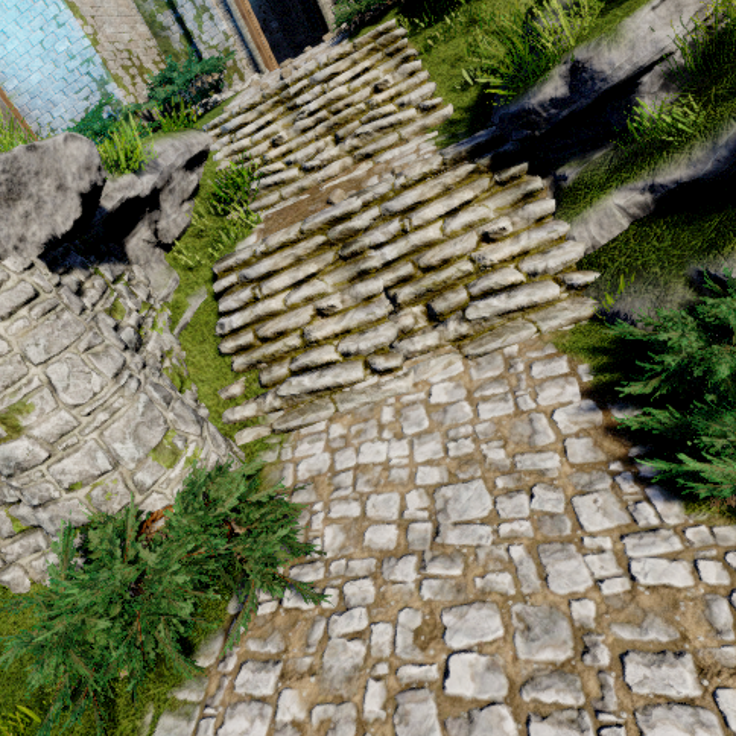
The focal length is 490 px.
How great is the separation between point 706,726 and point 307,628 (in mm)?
2624

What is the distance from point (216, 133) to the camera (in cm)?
990

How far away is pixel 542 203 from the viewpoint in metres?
6.17

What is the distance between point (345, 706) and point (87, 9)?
546 inches

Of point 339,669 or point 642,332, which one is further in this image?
point 642,332

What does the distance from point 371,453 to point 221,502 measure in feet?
5.41

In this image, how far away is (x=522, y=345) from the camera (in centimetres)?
559

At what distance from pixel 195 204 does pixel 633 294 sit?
24.6 feet

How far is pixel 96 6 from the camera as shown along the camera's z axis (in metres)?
10.5

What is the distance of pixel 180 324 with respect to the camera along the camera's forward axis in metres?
7.29

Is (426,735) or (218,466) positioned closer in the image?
(426,735)

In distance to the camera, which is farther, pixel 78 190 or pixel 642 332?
pixel 78 190

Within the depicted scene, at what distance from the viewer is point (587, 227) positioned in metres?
5.82

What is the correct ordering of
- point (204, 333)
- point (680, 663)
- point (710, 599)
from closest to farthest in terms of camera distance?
point (680, 663), point (710, 599), point (204, 333)

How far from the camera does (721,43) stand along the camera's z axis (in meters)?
5.27

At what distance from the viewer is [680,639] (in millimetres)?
3251

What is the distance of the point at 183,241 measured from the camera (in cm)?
848

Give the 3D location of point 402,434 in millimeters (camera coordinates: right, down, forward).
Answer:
(352, 707, 5368)

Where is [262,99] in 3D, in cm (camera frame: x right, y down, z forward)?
(-225, -567, 989)

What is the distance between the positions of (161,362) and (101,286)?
1254mm

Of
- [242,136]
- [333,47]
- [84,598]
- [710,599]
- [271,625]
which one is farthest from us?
[333,47]

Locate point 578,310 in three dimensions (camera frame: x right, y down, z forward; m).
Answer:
(2.28, -0.64, 5.50)

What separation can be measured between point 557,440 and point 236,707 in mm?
3480
